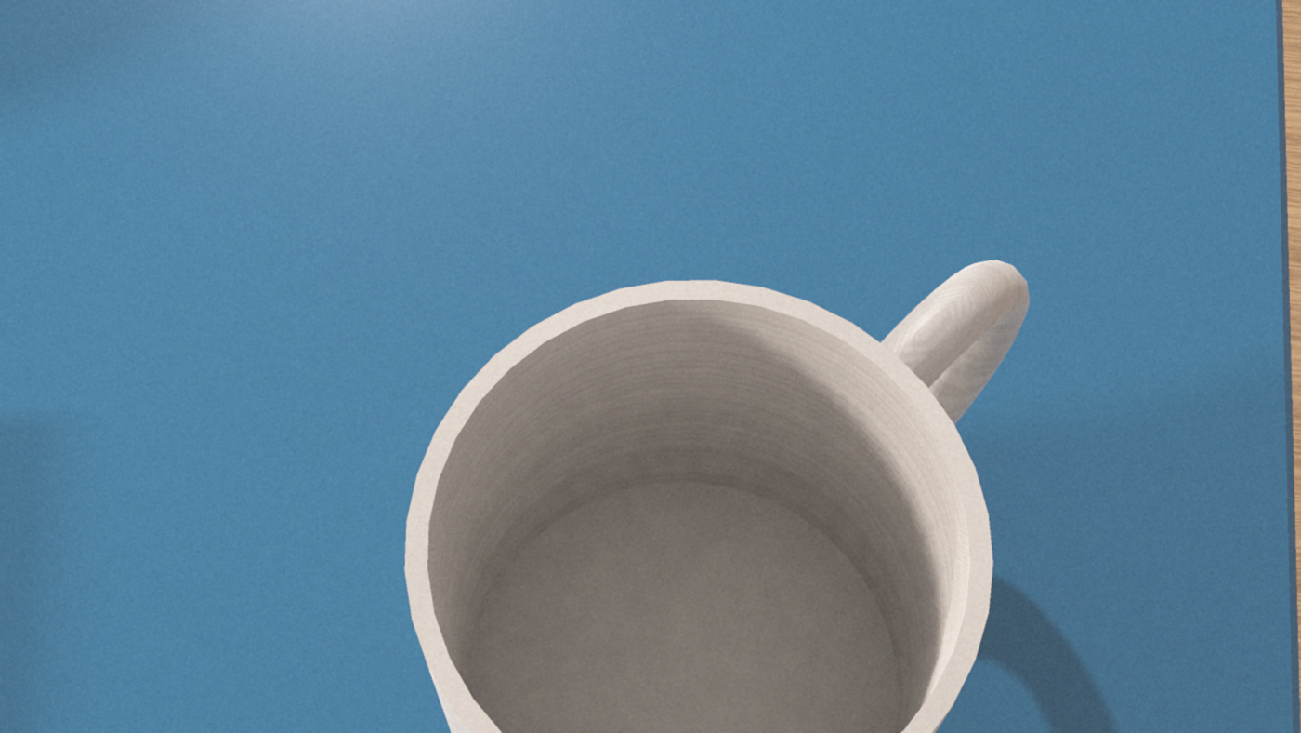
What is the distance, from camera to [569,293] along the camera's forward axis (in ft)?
1.17

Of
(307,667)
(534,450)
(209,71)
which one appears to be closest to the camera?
(534,450)

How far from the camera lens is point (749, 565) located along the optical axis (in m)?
0.33

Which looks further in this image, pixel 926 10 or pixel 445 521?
pixel 926 10

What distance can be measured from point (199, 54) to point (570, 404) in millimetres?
133

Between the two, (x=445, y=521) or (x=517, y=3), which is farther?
(x=517, y=3)

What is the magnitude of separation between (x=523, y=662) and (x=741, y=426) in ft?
0.18

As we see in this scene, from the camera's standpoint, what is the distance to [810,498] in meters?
0.32

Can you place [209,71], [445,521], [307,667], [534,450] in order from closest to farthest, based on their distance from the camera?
[445,521], [534,450], [307,667], [209,71]

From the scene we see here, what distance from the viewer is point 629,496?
1.102ft

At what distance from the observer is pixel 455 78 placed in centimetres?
37.5

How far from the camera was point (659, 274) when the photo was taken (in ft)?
1.18

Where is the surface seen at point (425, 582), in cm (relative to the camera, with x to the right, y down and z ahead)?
(-3.0, 2.9, 25.3)

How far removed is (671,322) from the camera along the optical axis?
0.909ft

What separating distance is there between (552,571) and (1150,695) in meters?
0.10

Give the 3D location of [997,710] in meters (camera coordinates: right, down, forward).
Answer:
(0.059, 0.058, 0.325)

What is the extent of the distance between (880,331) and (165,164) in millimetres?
140

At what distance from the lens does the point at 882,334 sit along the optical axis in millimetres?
354

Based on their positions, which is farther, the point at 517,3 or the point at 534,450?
the point at 517,3

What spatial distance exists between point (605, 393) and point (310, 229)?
0.09 metres

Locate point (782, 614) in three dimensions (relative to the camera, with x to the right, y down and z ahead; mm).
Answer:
(23, 42, 327)

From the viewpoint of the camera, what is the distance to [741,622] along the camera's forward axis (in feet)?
1.07

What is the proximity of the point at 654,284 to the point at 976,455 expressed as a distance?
0.10 m
